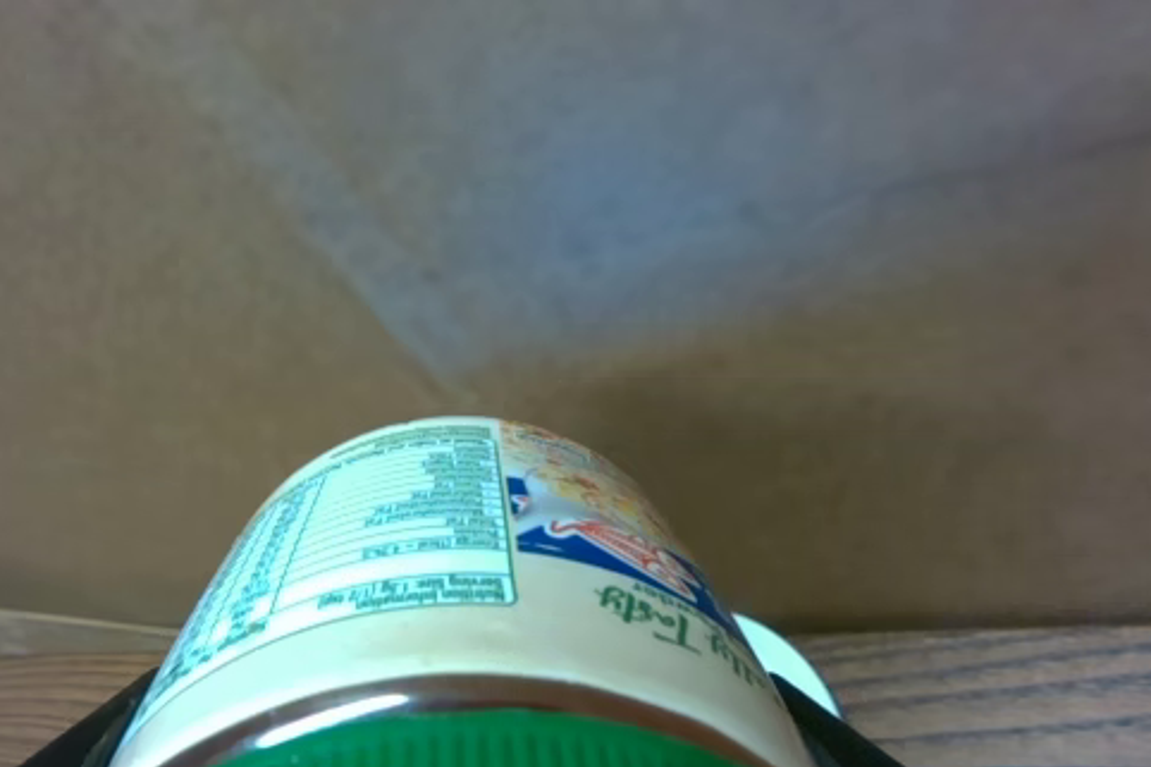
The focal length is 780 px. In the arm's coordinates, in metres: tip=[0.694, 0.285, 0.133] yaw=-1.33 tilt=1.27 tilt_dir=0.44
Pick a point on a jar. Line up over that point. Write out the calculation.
Jar: pixel (462, 684)
Going straight down, the gripper lands at: (476, 710)
Error right in the picture: about 0.017 m
Error up in the picture: about -0.014 m (as if seen from straight overhead; perspective puts the point's pixel above the landing spot)
Picture right, in the arm's axes = (cos(yaw), sin(yaw)) = (cos(-1.33), sin(-1.33)) = (0.238, -0.971)
Picture up, in the arm's axes = (-sin(yaw), cos(yaw)) = (0.971, 0.238)
Move = error right * picture right + error up * picture up = 0.017 * (0.238, -0.971) + (-0.014) * (0.971, 0.238) = (-0.010, -0.020) m
New position = tip + move = (0.694, 0.285) + (-0.010, -0.020) = (0.684, 0.265) m
Length of the move = sqrt((-0.010)^2 + (-0.020)^2) = 0.022 m
Already lined up (within 0.02 m)? 0.022 >= 0.02, so no
